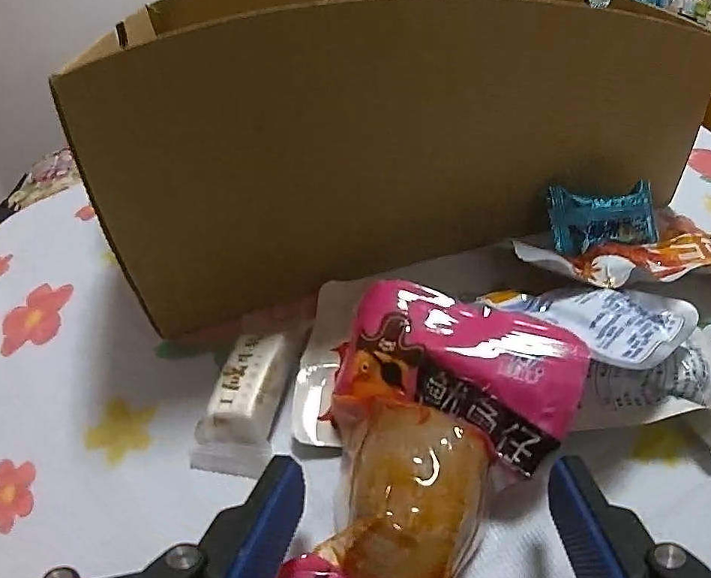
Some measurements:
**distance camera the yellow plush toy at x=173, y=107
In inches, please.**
not in this picture

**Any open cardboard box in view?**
yes

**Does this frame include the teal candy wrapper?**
yes

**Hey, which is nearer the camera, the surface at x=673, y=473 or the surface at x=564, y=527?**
the surface at x=564, y=527

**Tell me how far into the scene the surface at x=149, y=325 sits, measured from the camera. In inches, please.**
~8.0 inches

